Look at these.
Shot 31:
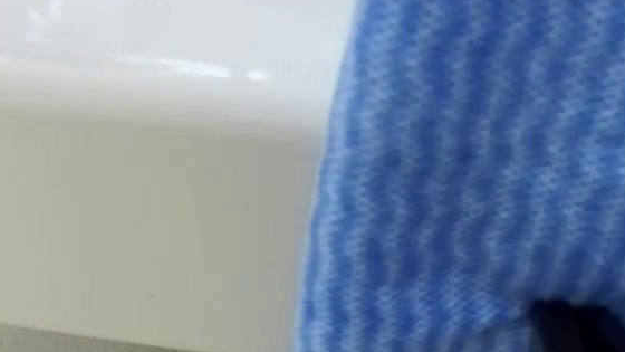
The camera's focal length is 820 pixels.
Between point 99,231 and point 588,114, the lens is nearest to point 588,114.
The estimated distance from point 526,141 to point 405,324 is 4.4 centimeters.
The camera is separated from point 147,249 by 19.3 centimeters.
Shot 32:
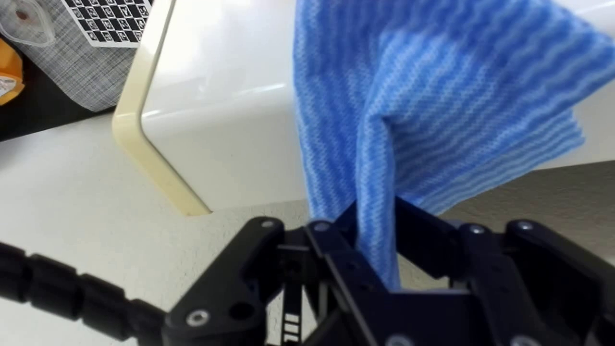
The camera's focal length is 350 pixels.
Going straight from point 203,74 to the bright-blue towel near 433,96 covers 11.4 centimeters.
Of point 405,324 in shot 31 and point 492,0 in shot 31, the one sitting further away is point 405,324 in shot 31.
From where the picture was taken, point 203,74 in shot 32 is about 18.3 centimeters away.
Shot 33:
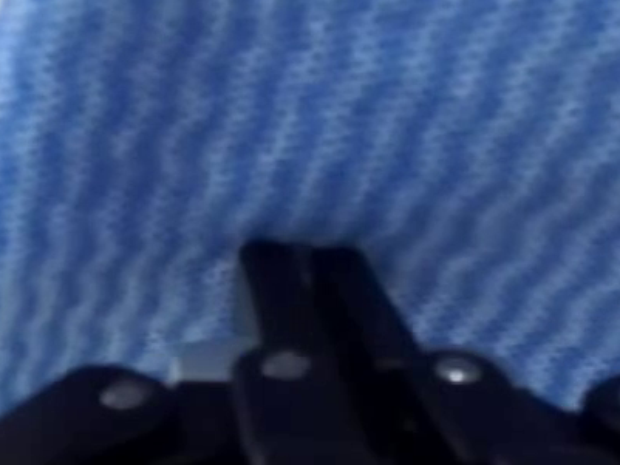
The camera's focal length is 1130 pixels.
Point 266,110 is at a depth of 16.0 centimeters.
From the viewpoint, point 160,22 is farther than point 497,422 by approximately 2.5 centimeters.
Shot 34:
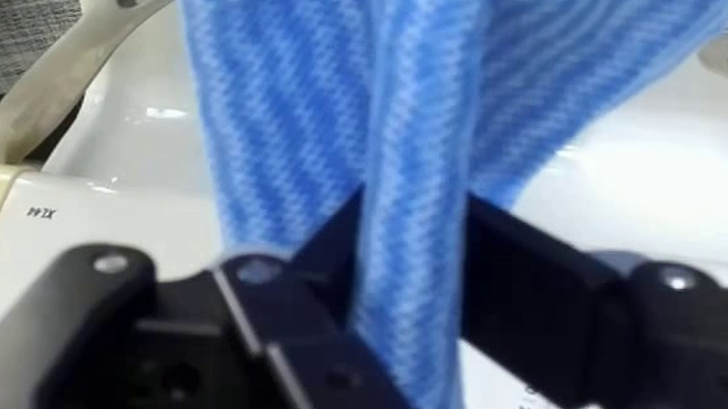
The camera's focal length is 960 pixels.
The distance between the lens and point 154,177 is 51.6 centimeters.
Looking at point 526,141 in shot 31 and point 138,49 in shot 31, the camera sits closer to point 526,141 in shot 31.
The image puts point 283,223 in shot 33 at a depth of 16.9 centimeters.
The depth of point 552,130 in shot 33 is 16.7 centimeters.
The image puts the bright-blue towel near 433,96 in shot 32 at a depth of 14.0 centimeters.
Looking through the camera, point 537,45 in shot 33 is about 16.0 centimeters away.
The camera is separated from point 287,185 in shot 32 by 20.5 centimeters.
